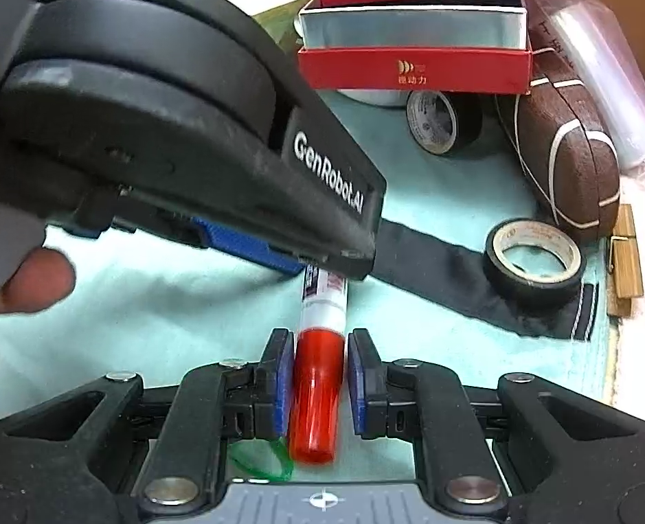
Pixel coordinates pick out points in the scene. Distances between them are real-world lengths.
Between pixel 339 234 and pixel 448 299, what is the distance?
0.10 metres

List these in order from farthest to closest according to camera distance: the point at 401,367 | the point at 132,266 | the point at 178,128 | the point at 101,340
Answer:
1. the point at 132,266
2. the point at 101,340
3. the point at 401,367
4. the point at 178,128

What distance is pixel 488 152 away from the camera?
0.840ft

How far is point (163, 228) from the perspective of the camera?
0.15 metres

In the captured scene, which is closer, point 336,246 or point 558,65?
point 336,246

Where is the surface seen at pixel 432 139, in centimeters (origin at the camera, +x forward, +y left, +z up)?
(25.4, -5.6, 6.2)

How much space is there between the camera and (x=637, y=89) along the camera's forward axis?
235 millimetres

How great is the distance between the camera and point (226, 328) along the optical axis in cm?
18.2

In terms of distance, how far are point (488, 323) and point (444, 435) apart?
0.376 ft

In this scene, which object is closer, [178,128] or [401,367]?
[178,128]

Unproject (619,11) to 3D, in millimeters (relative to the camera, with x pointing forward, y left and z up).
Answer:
(259, -190, 155)

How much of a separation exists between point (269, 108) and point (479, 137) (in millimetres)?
219

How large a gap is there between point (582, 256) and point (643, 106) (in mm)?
122

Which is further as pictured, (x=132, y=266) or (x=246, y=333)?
(x=132, y=266)

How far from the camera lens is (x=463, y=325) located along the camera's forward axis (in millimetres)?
181

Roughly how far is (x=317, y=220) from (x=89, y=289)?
13.7 cm

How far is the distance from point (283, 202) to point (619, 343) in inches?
6.03

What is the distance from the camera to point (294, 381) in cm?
13.4

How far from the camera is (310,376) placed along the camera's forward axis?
0.437ft

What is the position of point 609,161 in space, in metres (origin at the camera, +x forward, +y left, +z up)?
(0.169, -0.108, 0.036)

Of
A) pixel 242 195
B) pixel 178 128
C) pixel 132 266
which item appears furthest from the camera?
pixel 132 266

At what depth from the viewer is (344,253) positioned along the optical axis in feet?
0.37

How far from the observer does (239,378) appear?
10.0cm
